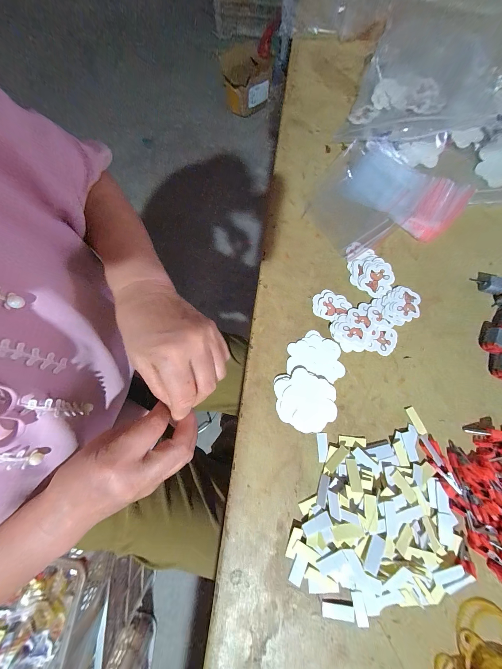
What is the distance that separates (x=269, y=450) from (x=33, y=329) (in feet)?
0.795

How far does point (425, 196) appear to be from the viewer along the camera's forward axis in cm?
29.2

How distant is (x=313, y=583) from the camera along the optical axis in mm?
208

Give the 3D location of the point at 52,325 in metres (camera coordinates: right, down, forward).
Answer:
(-0.177, -0.008, 0.201)

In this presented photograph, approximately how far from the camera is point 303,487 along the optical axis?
22.9cm

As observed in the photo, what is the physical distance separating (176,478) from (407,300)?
1.336 feet

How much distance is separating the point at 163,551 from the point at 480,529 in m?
0.370

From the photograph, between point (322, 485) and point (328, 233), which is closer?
point (322, 485)

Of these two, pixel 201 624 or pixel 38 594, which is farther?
pixel 201 624

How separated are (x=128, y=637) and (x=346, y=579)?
105.4 cm

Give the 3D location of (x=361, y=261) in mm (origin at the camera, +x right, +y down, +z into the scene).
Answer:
(138, -91, 283)

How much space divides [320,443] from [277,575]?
0.125 meters

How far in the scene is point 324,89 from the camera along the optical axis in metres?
0.363

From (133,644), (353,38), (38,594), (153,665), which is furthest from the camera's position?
(153,665)

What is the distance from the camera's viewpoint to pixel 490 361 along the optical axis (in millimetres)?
255

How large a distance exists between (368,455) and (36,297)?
33.5cm

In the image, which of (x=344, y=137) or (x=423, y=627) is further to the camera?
(x=344, y=137)

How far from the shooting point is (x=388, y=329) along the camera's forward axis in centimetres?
26.4

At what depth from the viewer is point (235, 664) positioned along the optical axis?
7.79 inches

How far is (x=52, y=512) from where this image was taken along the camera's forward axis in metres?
0.181

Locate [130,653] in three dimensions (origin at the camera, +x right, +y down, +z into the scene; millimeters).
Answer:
(-371, 985, 696)

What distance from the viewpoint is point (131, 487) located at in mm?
179

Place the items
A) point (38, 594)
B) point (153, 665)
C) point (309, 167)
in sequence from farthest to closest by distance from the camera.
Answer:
point (153, 665) > point (38, 594) > point (309, 167)
